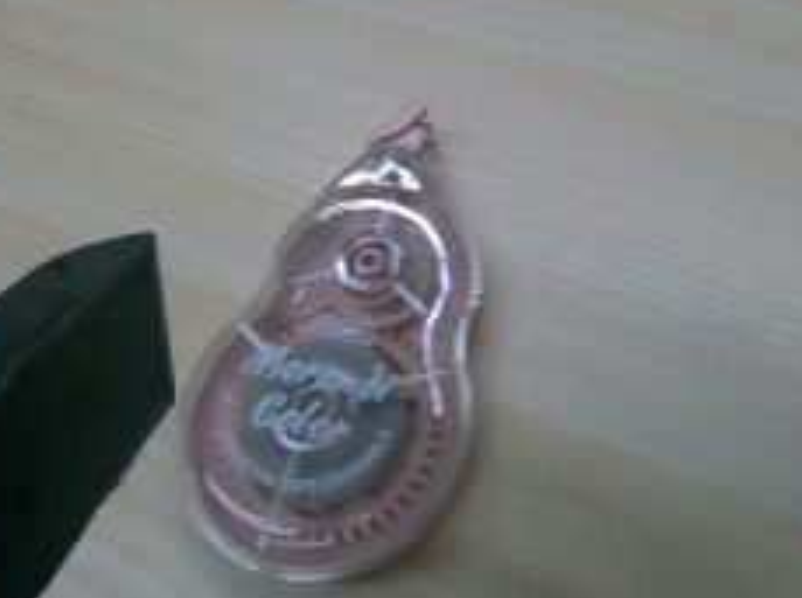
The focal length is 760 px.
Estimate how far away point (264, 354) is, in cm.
13.4
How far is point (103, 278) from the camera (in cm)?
7.4
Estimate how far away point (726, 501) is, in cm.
13.1
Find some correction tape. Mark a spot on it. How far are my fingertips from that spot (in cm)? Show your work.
Where the fingertips would meet: pixel (528, 250), depth ≈ 11.2 cm
Correction tape: pixel (327, 396), depth ≈ 12.9 cm
Ahead = object depth - fingertip depth = 12.9 - 11.2 = 1.7 cm
Right of the fingertips ≈ -3.3 cm
Down from the fingertips ≈ 2.6 cm
Distance = sqrt(ahead^2 + right^2 + down^2) = sqrt(1.7^2 + (-3.3)^2 + 2.6^2) = 4.5 cm
